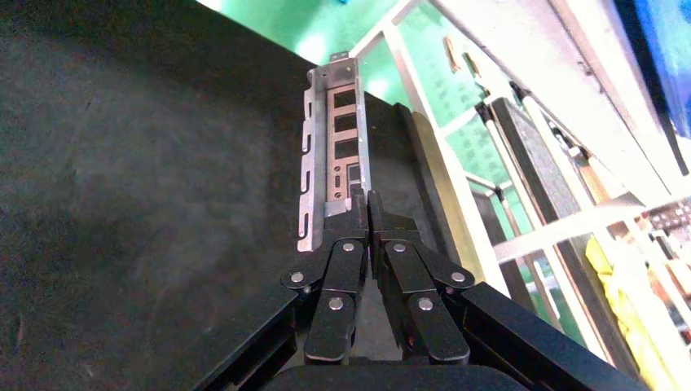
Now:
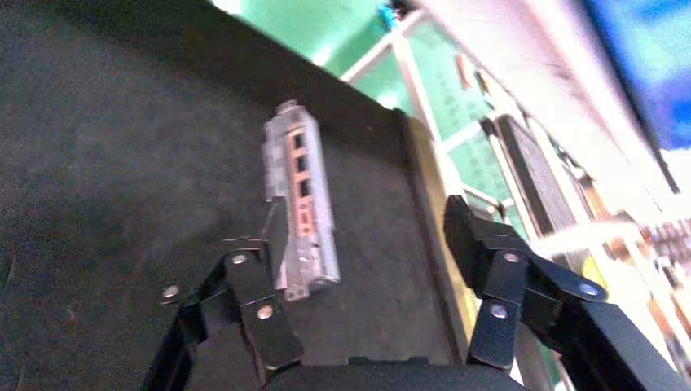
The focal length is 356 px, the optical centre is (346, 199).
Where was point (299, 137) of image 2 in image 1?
moved
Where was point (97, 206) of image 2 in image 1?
[105, 247]
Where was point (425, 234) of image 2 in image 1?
[438, 233]
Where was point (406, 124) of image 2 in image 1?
[410, 120]
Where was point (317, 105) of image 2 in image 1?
hidden
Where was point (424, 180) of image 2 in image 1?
[433, 178]
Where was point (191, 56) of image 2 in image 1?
[187, 68]
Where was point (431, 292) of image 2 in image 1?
hidden
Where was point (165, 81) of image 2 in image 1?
[163, 99]
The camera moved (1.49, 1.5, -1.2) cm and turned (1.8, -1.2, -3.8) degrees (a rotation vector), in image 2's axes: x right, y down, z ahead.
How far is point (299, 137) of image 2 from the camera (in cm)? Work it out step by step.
Match in image 1: it moved, so can't triangulate
Depth by eye: about 24.7 cm
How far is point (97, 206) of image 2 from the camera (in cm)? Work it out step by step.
Match in image 1: (105, 247)
Lens distortion: small
Corrected for the turn = (105, 247) rotated by (-1.8, 1.2, 3.8) degrees = (112, 242)
Disparity in y = 242 - 206 = 36 px
Pixels from centre = 242 - 199 = 43 px
Depth = (focal length * move down - pixels from centre * move ahead) / disparity = (356 * 1.5 - 43 * (-1.2)) / 36 = (534 - (-51.6)) / 36 = 585.6 / 36 = 16.3 cm
